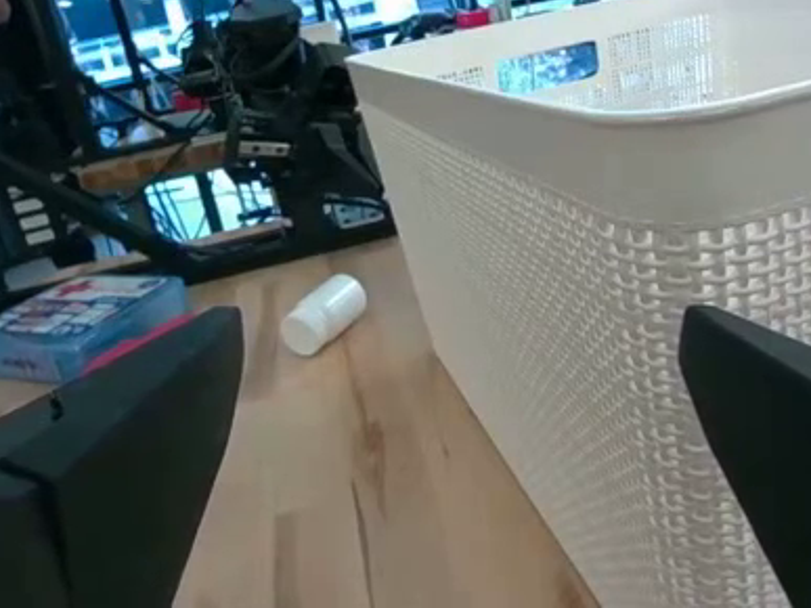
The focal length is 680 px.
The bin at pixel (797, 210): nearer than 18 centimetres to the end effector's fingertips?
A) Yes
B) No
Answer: A
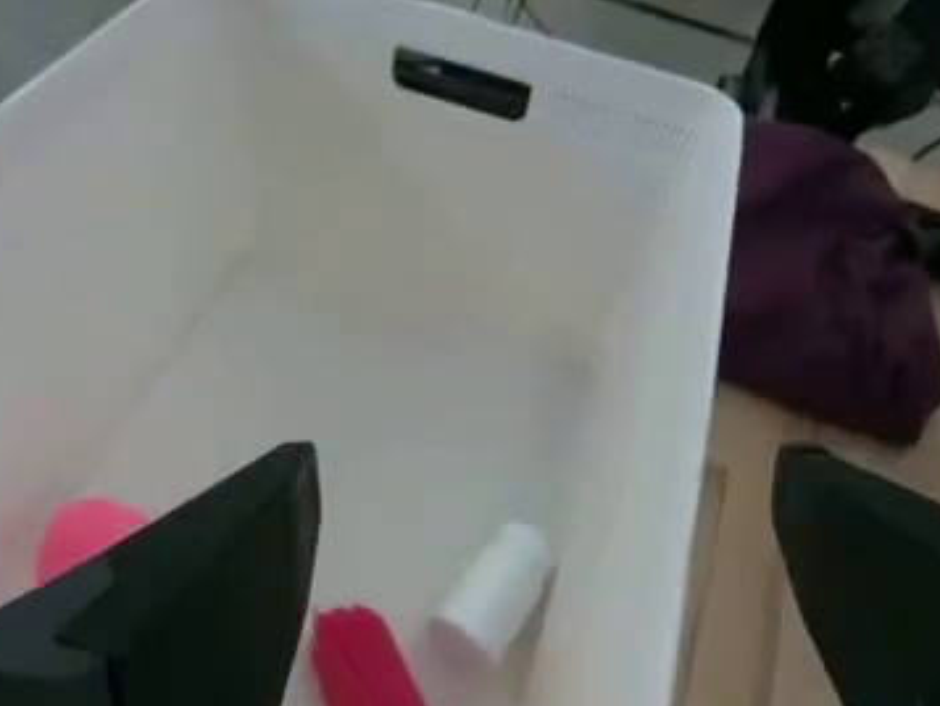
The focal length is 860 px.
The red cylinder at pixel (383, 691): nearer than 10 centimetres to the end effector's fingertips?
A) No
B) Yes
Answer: A
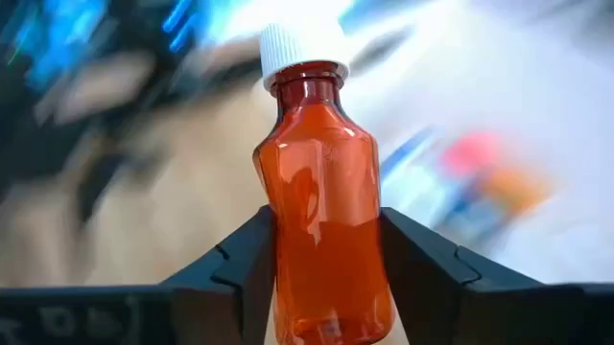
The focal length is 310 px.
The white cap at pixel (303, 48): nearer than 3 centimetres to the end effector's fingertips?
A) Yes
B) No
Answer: B
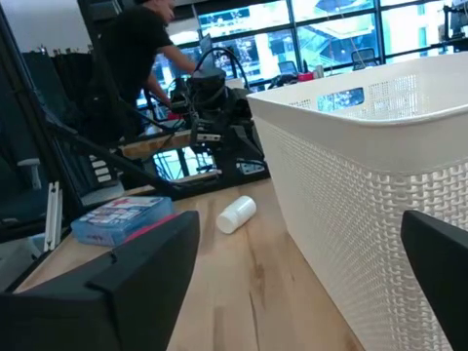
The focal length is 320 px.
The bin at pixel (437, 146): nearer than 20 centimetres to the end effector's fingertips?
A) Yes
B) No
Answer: A
